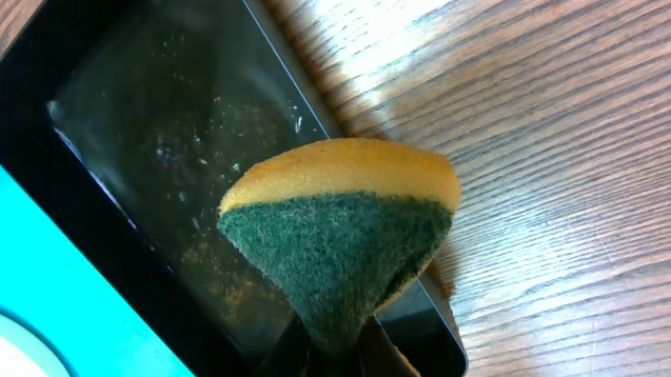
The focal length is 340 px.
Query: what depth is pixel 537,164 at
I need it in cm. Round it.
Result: around 17 centimetres
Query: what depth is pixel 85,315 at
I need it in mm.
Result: around 313 millimetres
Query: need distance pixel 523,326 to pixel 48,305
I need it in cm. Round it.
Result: around 40 centimetres
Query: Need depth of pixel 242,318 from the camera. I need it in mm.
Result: around 264 millimetres
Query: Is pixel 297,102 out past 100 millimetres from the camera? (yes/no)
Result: yes
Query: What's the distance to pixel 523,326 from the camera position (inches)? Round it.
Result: around 8 inches
